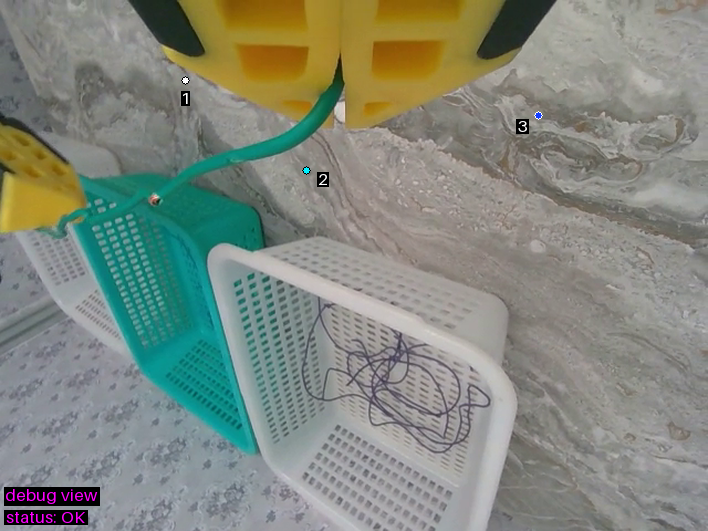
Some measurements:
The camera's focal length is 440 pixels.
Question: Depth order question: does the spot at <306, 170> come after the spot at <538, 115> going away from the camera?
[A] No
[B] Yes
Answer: [B] Yes

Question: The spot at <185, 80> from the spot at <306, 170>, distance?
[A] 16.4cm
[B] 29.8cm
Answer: [A] 16.4cm

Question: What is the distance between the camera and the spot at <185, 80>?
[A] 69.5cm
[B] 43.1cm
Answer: [B] 43.1cm

